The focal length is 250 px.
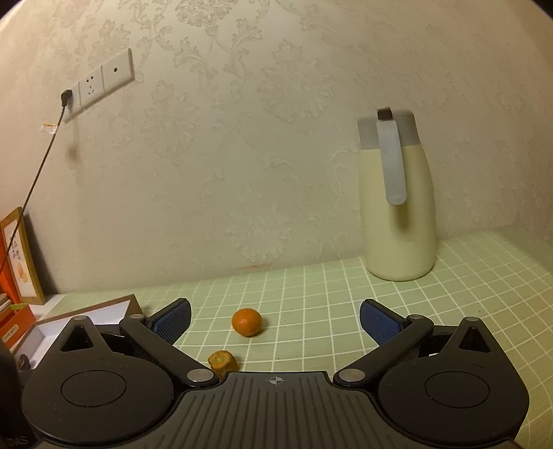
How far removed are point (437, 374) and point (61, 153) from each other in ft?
2.701

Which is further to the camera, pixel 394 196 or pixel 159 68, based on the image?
pixel 159 68

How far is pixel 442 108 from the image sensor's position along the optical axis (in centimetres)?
39.8

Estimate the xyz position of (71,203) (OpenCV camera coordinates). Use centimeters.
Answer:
(-57.2, -9.6, 55.0)

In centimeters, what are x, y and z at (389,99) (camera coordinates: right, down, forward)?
(21.6, -26.6, 41.1)

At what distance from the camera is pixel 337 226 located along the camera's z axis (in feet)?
1.679

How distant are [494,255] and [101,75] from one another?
936 millimetres

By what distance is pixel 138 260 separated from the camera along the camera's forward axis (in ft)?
1.934

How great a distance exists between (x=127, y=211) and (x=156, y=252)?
124 mm

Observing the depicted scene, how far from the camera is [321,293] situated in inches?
16.57

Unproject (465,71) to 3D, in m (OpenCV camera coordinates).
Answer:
(0.408, -0.360, 0.356)

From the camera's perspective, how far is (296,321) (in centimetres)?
36.8

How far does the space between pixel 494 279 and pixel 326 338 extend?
0.298 metres

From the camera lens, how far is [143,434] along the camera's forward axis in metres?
0.034

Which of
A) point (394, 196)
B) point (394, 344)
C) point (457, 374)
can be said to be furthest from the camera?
point (394, 196)

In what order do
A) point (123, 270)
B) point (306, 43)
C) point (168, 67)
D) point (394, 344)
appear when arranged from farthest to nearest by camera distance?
point (123, 270)
point (168, 67)
point (306, 43)
point (394, 344)

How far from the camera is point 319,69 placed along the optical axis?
40.6cm

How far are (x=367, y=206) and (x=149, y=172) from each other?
0.447m

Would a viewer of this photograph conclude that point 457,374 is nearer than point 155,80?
Yes

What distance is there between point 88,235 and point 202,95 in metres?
0.481

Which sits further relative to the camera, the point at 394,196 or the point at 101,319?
the point at 101,319

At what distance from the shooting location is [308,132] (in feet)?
1.487

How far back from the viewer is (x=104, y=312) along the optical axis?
1.466ft
